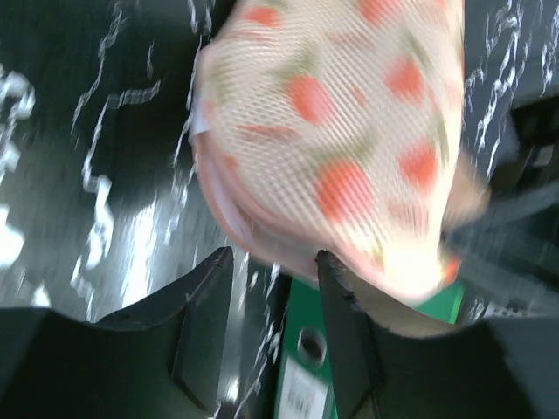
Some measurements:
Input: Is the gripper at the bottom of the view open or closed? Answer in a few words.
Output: It is open
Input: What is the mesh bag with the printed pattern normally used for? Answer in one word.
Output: Laundry
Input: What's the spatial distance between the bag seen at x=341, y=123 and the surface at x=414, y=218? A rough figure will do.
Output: 2 inches
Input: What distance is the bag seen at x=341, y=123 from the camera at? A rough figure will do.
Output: 5 inches
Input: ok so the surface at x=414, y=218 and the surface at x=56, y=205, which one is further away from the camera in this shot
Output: the surface at x=56, y=205
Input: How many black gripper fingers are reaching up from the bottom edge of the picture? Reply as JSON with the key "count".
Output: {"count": 2}
